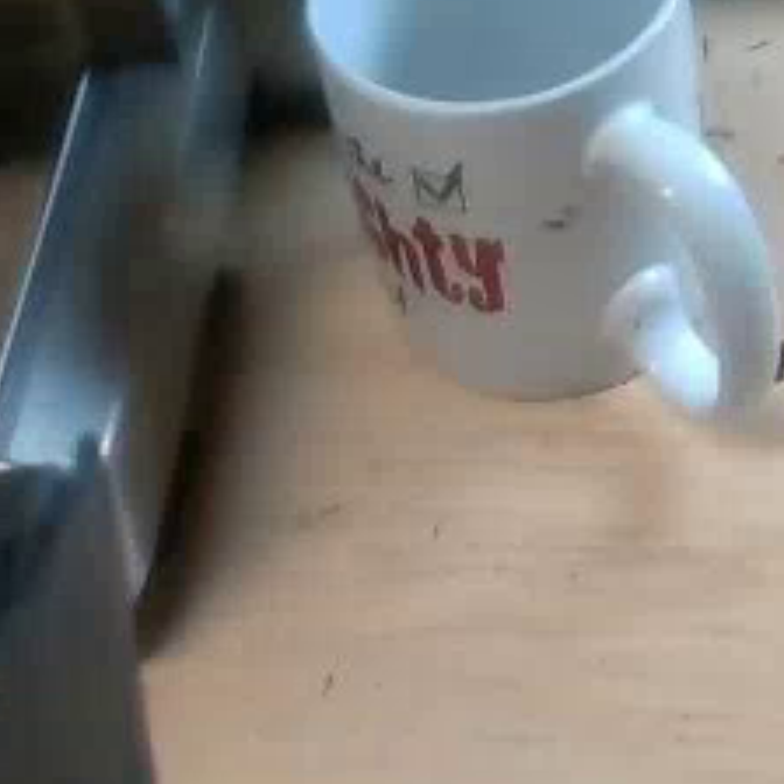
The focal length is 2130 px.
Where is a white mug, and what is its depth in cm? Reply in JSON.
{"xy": [561, 236], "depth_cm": 44.8}
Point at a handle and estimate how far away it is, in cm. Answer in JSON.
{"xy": [719, 369], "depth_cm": 44.7}
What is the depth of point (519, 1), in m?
0.493
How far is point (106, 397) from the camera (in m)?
0.433
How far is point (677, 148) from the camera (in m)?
0.424
